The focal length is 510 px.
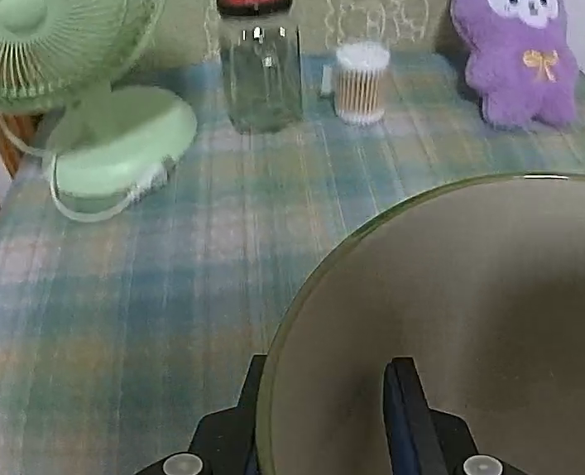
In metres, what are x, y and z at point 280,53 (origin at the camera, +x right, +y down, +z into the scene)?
(-0.012, -0.169, 0.448)

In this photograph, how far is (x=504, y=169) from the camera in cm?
46.3

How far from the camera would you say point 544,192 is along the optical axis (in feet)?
0.410

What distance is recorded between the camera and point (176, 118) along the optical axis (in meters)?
0.517

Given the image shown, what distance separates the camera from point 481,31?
0.482 meters

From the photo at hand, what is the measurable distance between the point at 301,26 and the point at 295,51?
13.8 centimetres

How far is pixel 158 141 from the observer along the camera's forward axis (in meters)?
0.491

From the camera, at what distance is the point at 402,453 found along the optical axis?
8.7 centimetres

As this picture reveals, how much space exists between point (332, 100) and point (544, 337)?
0.456 m

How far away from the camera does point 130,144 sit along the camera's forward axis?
1.598ft

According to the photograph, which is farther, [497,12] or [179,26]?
[179,26]

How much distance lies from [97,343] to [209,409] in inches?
4.13

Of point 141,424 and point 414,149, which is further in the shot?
point 414,149

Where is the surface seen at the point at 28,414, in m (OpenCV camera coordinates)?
(-0.193, 0.126, 0.318)

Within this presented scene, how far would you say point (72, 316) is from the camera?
37.5cm

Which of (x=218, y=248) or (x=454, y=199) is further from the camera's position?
(x=218, y=248)

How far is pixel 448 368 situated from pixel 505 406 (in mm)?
24

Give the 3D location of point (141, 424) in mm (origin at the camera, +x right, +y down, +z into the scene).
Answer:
(-103, 124, 314)

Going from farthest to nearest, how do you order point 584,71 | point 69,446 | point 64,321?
point 584,71
point 64,321
point 69,446

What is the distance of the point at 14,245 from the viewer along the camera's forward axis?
432 mm

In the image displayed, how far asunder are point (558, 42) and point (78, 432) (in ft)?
1.888

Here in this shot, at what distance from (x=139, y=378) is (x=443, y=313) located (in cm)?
26.4

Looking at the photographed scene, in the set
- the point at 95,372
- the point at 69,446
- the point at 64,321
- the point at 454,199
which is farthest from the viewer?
the point at 64,321
